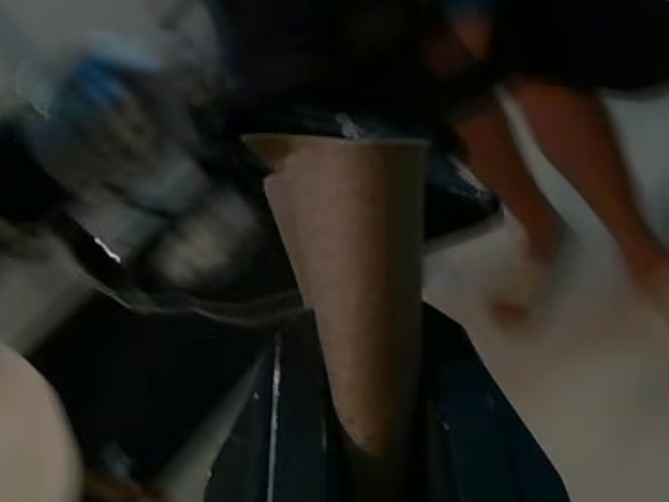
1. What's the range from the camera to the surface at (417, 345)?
~0.080 m
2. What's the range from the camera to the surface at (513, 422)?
~0.076 m
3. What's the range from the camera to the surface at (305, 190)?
~0.078 m
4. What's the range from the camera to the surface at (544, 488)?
~0.071 m
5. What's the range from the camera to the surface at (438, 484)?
~0.071 m
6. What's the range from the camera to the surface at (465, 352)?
~0.085 m
